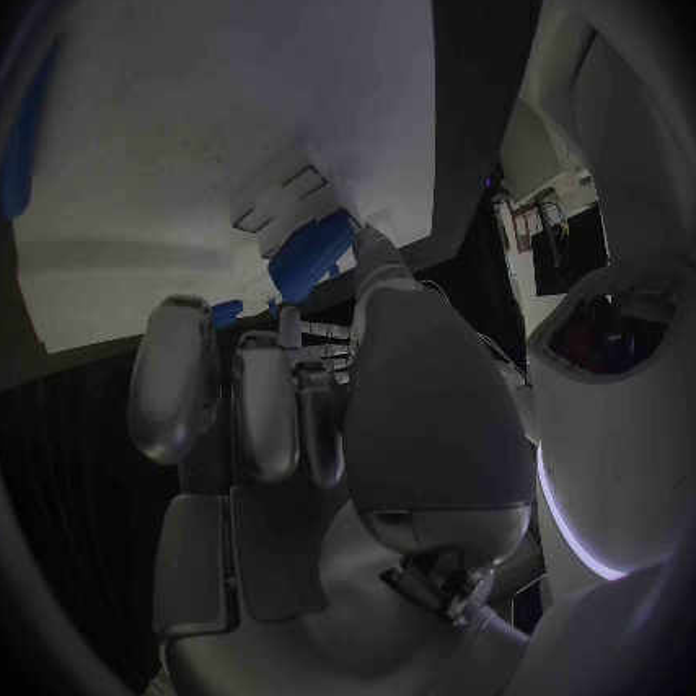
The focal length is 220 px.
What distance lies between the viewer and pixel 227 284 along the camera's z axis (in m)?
0.21

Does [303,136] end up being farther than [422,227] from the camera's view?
No

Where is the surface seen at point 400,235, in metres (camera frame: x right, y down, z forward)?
(0.068, -0.115, 0.263)

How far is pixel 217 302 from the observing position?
252mm

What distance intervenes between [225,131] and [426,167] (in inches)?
5.25

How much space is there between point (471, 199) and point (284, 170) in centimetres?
23.4

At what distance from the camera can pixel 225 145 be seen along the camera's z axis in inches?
2.62

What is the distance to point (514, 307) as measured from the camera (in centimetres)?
115.6

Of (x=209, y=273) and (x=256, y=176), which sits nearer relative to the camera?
(x=256, y=176)

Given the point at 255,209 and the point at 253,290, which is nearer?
the point at 255,209

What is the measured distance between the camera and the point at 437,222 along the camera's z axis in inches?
10.38

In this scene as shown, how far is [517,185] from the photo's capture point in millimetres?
784

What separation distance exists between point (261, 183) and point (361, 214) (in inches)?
3.99

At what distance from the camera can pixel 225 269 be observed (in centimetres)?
15.9

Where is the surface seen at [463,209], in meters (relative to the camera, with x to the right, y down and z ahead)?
(0.154, -0.144, 0.243)

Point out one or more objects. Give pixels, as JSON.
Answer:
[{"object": "white board", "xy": [201, 87]}]

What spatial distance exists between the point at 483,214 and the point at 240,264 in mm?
1490

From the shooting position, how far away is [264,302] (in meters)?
0.36
